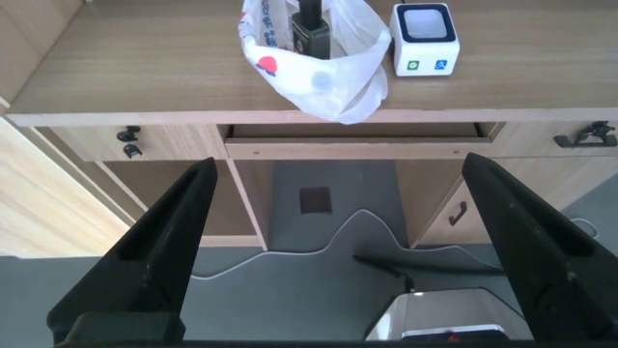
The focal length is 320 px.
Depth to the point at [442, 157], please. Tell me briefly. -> 62.2 centimetres.
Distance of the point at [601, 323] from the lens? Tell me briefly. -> It's 7.0 centimetres away.
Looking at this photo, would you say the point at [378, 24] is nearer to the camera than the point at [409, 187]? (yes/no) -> Yes
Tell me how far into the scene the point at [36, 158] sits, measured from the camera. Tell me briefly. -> Around 59.8 centimetres.
